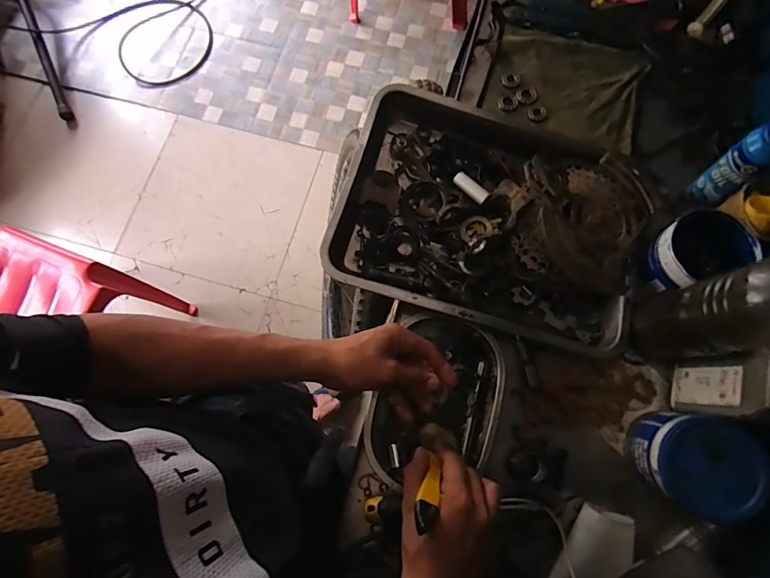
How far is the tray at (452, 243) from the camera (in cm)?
54.0
